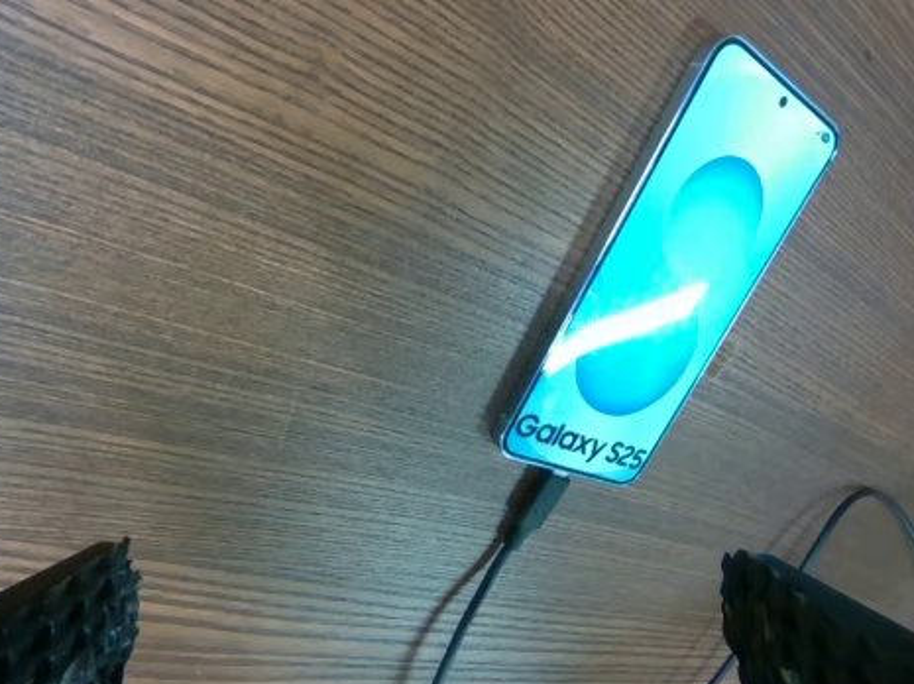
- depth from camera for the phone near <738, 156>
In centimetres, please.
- 20cm
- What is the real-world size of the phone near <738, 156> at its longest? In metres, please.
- 0.15m
